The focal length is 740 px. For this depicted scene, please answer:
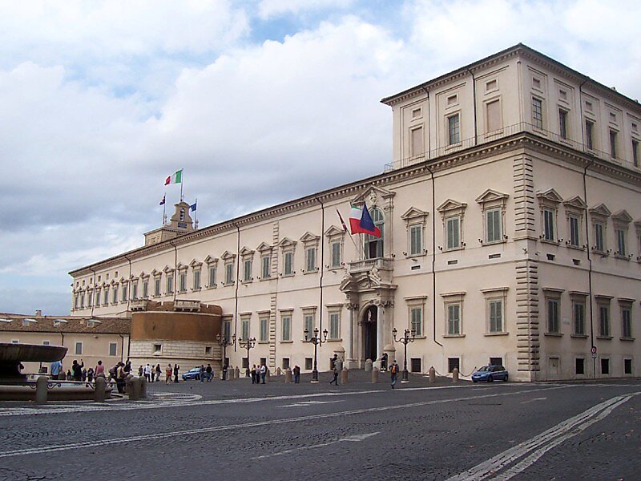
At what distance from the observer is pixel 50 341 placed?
68.7 m

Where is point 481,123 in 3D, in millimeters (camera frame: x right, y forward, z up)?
(9419, 43312, 6801)

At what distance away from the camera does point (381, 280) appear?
4600 cm

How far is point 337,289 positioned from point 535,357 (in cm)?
1672

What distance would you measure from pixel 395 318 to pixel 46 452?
118 ft

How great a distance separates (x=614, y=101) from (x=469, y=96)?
10633 millimetres

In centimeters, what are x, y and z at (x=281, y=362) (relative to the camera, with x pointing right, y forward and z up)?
(-295, 5628, -926)

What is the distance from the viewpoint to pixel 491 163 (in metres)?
40.9

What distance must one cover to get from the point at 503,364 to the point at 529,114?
45.8 feet

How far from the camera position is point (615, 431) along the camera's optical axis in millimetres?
13977

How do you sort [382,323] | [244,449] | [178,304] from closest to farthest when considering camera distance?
[244,449]
[382,323]
[178,304]

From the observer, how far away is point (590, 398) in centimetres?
2338

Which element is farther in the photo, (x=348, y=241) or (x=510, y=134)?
(x=348, y=241)

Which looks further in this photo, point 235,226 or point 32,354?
point 235,226

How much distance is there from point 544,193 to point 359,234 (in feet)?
43.7

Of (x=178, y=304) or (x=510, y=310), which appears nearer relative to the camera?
(x=510, y=310)

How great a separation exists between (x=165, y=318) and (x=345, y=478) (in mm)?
55038

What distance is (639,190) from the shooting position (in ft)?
154

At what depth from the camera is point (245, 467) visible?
9844 mm

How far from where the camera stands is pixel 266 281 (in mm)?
59281

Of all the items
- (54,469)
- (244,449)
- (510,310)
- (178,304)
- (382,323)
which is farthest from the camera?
(178,304)

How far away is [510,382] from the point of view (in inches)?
1455

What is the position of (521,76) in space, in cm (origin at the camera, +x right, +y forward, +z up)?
(1120, 4144, 915)
